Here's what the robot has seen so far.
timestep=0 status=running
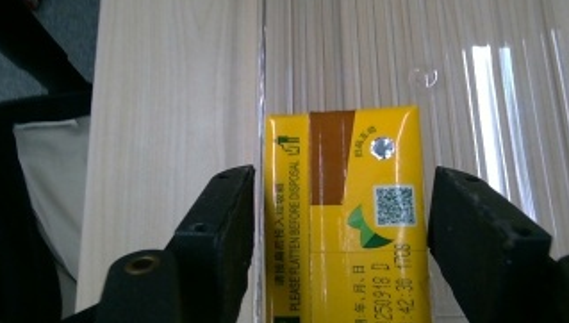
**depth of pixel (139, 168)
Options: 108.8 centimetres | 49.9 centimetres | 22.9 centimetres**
22.9 centimetres

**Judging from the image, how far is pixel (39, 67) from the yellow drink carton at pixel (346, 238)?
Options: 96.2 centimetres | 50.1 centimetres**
50.1 centimetres

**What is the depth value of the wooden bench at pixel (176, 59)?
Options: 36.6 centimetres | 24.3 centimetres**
24.3 centimetres

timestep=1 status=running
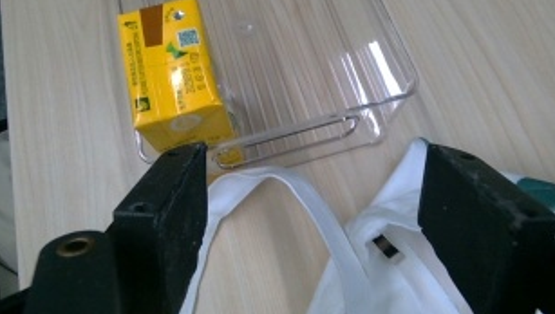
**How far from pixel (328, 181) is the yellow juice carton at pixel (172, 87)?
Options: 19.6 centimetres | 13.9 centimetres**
13.9 centimetres

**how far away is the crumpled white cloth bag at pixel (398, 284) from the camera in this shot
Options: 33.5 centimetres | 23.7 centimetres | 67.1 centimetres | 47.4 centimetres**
23.7 centimetres

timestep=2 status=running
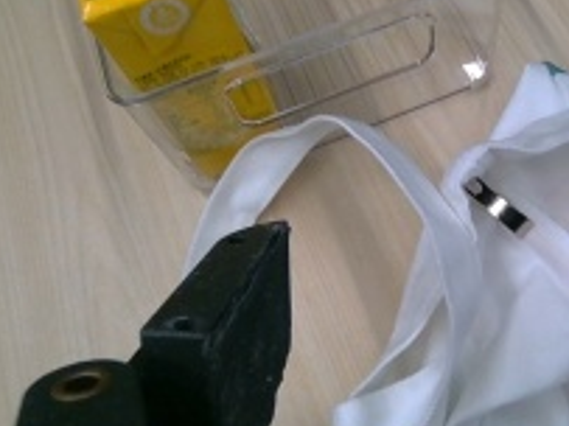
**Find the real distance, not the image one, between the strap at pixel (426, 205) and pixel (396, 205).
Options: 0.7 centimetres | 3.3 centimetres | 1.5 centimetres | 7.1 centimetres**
7.1 centimetres

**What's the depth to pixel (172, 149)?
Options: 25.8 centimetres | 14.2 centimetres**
25.8 centimetres

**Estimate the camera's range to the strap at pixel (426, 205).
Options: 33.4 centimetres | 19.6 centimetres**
19.6 centimetres

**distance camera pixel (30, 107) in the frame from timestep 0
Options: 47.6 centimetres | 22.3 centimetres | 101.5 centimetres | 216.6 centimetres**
47.6 centimetres

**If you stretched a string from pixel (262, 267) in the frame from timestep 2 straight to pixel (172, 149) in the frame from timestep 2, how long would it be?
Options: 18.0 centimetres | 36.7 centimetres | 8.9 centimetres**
18.0 centimetres

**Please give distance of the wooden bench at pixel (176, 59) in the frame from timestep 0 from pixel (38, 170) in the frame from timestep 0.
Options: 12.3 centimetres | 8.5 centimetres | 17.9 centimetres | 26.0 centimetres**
17.9 centimetres

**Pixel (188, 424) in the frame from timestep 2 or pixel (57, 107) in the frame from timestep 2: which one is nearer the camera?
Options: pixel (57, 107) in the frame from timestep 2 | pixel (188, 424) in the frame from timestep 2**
pixel (188, 424) in the frame from timestep 2

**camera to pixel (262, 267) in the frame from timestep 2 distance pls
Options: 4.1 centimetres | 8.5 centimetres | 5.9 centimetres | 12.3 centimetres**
8.5 centimetres

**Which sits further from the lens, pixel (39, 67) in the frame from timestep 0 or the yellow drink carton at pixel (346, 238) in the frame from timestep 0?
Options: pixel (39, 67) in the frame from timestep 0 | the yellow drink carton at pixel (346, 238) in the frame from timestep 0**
pixel (39, 67) in the frame from timestep 0

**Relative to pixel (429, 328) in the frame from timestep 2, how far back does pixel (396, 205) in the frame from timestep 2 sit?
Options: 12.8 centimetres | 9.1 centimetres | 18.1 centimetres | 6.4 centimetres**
6.4 centimetres

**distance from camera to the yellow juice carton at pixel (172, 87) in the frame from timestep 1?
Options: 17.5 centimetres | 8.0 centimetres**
17.5 centimetres

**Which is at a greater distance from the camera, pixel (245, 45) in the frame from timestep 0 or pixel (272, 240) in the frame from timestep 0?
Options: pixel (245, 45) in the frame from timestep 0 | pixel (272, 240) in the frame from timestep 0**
pixel (245, 45) in the frame from timestep 0

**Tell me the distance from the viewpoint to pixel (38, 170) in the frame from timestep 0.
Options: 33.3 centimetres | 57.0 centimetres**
33.3 centimetres

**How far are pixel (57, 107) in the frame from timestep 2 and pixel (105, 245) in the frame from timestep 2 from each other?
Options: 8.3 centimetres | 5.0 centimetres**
8.3 centimetres

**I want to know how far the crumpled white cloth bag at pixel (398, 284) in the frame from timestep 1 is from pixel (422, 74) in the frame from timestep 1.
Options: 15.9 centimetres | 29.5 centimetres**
15.9 centimetres

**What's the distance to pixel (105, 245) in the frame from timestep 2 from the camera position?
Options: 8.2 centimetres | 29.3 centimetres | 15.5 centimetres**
29.3 centimetres

